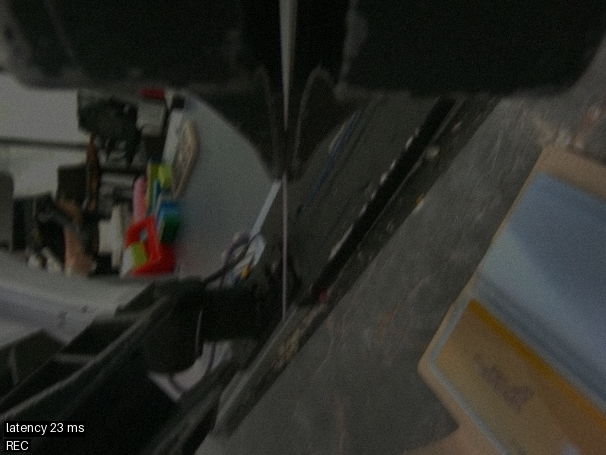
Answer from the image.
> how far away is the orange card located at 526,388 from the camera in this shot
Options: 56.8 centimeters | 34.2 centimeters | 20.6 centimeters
20.6 centimeters
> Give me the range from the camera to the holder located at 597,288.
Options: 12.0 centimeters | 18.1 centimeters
18.1 centimeters
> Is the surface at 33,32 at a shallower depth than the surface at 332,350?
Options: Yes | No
Yes
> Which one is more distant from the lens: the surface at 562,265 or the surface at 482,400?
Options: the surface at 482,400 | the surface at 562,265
the surface at 482,400
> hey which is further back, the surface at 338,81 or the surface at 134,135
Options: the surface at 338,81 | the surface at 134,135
the surface at 134,135
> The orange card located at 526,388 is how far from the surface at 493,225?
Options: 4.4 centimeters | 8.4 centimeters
8.4 centimeters
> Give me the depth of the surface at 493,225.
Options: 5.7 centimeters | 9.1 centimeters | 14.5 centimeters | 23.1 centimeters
23.1 centimeters
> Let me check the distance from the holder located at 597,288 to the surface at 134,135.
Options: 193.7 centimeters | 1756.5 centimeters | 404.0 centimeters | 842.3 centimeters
404.0 centimeters
